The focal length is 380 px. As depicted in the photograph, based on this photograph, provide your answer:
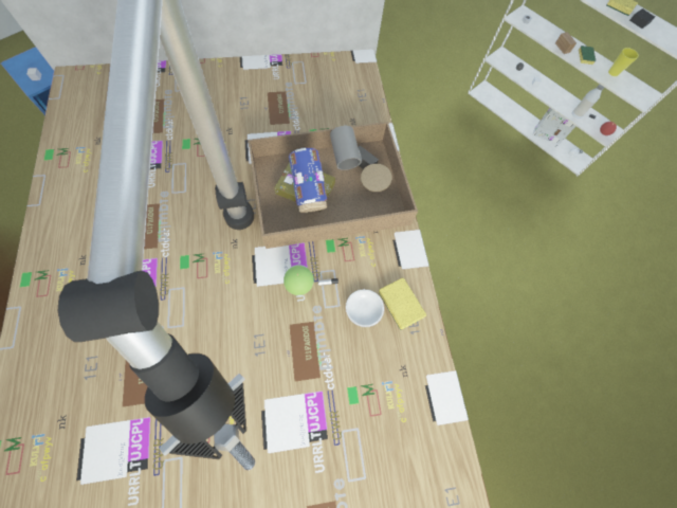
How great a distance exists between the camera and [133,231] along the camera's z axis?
0.369 meters

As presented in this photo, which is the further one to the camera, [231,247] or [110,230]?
[231,247]

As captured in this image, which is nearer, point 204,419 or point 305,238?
point 204,419

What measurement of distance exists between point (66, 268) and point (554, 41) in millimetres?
2312

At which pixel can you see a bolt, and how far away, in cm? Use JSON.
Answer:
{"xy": [234, 446], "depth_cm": 51.5}

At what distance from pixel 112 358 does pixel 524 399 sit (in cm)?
164.5

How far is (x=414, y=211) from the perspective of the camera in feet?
3.174

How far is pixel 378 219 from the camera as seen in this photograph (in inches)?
37.93

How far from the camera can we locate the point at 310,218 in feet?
3.358

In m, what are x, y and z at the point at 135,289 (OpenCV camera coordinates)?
(-0.185, 0.032, 0.344)

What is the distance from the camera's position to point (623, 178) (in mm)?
2220

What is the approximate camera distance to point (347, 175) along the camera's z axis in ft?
3.563

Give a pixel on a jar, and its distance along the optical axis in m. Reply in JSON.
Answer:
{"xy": [308, 180], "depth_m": 0.929}

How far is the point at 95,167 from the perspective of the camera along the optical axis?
1.053 meters

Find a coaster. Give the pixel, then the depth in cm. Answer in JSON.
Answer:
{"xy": [376, 177], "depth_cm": 103.6}

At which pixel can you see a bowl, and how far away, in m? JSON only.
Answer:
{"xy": [365, 308], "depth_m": 0.932}

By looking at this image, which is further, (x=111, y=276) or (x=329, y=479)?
(x=329, y=479)

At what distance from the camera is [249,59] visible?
1.249 metres

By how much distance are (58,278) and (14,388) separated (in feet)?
0.839

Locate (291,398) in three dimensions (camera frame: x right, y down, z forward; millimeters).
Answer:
(-106, 324, 844)

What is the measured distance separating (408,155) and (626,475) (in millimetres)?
1827
